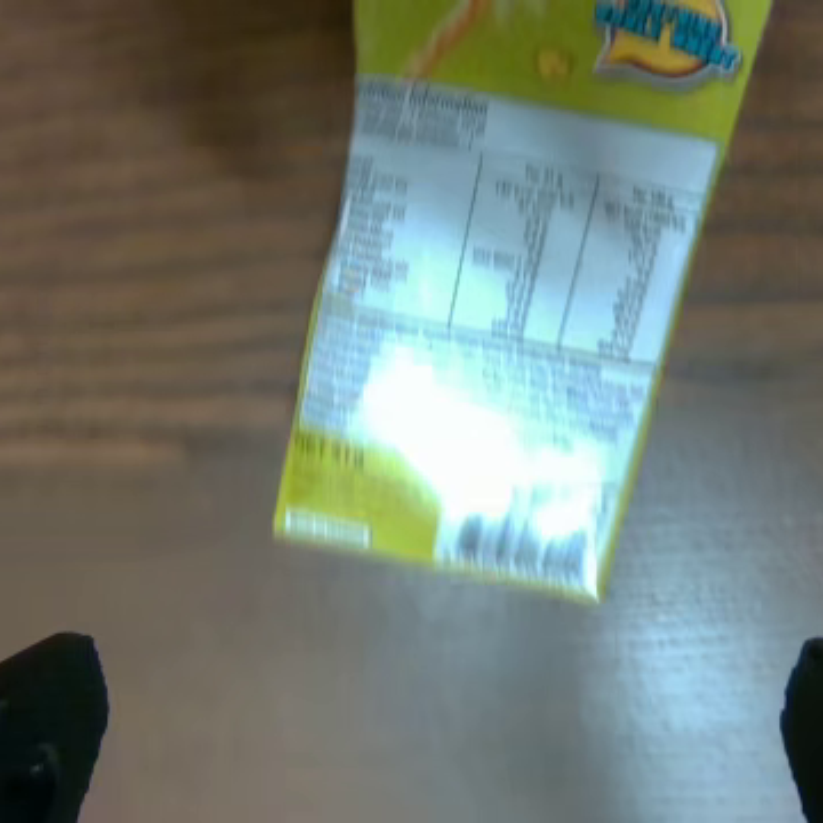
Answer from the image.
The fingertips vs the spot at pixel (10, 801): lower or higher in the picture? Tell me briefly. The fingertips are higher in the picture.
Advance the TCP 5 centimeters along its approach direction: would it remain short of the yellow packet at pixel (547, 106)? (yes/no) yes
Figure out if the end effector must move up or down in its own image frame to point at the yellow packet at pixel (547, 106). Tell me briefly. Go up to aim at the yellow packet at pixel (547, 106).
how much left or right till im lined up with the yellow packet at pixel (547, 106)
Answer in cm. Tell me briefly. Something like 2.1 centimeters right.
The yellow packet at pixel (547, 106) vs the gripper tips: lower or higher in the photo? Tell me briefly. The yellow packet at pixel (547, 106) is higher in the photo.
